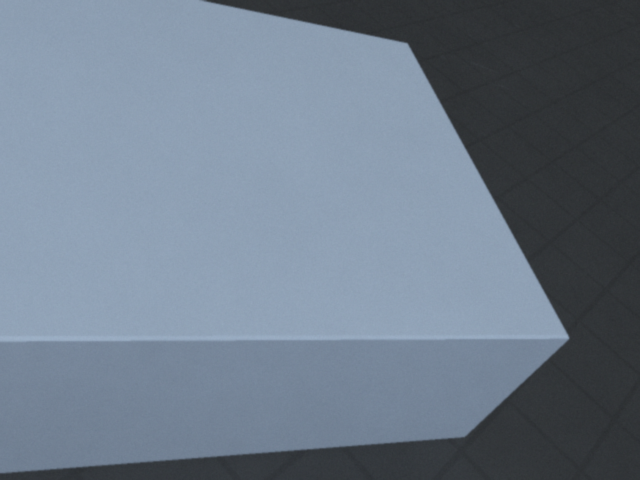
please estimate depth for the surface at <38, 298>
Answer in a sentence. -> From the viewpoint of this photo, the surface at <38, 298> is 14.9 cm away.
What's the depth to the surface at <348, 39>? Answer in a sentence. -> Relative to the camera, the surface at <348, 39> sits at a depth of 28.6 cm.
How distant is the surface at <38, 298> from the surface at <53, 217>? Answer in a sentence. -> The distance from the surface at <53, 217> to the surface at <38, 298> is 2.6 cm.
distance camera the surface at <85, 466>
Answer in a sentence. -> The surface at <85, 466> appears at a camera distance of 19.5 cm.
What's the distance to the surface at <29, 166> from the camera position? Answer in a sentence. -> The distance from the camera to the surface at <29, 166> is 17.4 cm.
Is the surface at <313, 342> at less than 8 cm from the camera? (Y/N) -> N
